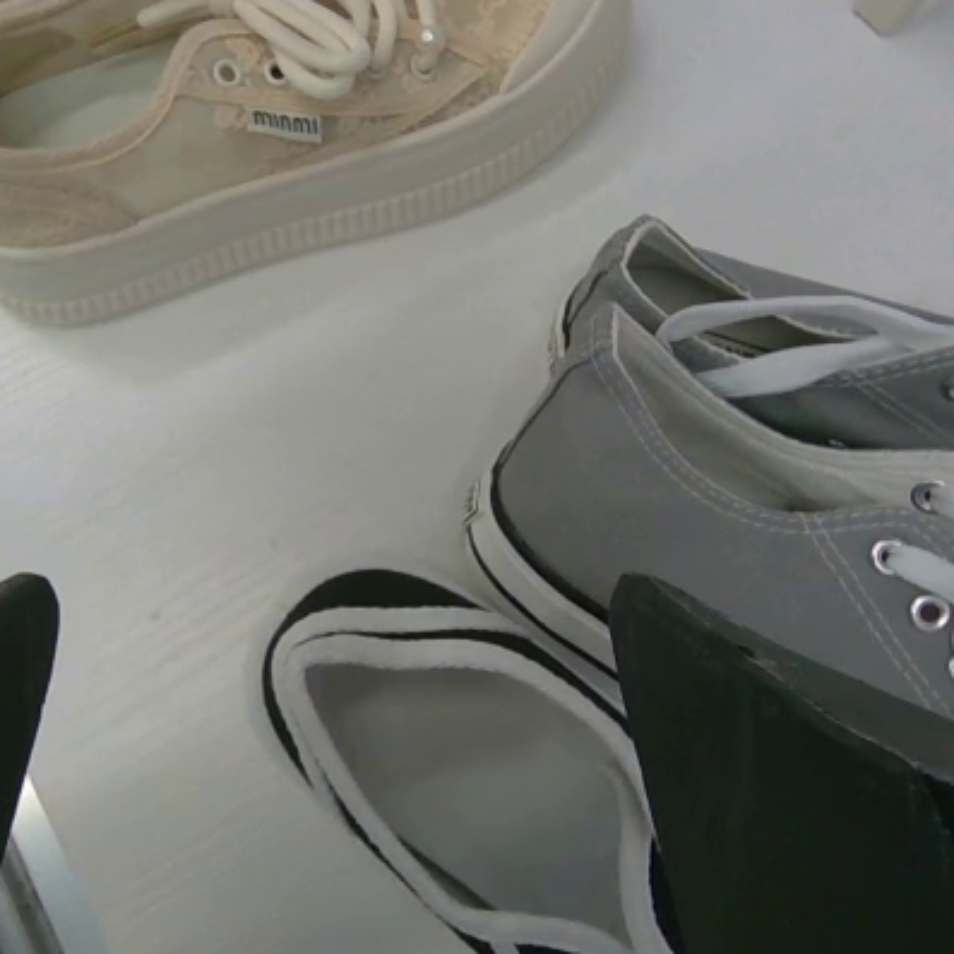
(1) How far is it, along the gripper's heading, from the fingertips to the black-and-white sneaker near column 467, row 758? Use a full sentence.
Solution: Along the gripper's pointing direction, the black-and-white sneaker near column 467, row 758 lies ahead of the fingertips by 1.5 inches.
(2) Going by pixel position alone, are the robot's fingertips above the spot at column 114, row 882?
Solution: Yes.
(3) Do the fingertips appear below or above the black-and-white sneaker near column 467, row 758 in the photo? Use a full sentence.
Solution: In the photo, the fingertips are above the black-and-white sneaker near column 467, row 758.
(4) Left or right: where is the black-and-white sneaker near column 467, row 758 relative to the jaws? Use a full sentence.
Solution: Relative to the end effector, the black-and-white sneaker near column 467, row 758 falls on the right.
